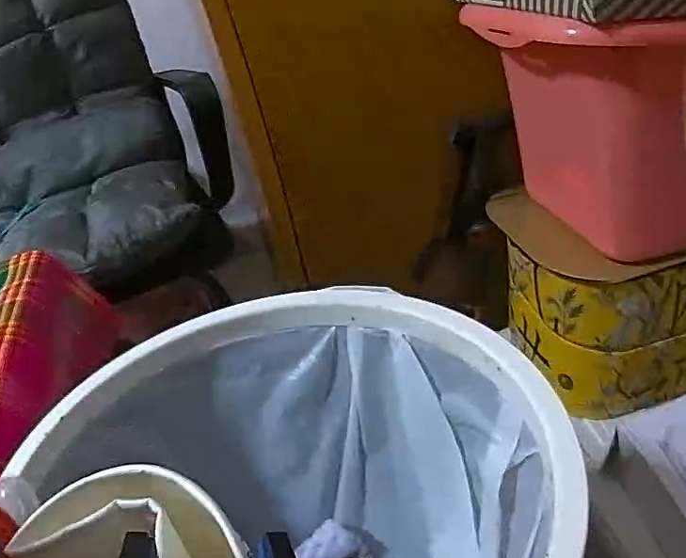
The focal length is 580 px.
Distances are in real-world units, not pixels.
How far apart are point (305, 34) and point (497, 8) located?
17.9 centimetres

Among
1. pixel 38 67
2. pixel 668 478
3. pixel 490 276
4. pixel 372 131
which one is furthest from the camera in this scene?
pixel 38 67

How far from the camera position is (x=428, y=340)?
0.27 m

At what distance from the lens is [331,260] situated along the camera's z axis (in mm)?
639

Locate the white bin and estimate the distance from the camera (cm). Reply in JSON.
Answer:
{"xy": [542, 388], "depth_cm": 21.6}

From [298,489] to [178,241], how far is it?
1.285 ft

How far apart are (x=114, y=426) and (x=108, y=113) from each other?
699mm

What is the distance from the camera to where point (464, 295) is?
681 millimetres

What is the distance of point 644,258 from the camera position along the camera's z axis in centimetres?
46.4

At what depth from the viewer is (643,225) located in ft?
1.46

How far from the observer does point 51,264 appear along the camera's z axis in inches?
18.29

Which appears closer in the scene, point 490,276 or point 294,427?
point 294,427

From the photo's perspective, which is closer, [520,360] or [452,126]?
[520,360]

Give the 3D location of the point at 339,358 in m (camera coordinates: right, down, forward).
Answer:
(-0.002, 0.041, 0.300)

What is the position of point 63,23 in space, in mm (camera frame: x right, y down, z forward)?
(-387, -413, 754)

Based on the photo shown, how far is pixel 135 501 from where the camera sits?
0.423ft

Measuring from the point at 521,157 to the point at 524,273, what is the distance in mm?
116

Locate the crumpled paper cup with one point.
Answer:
(164, 534)

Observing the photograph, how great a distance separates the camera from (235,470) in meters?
0.31
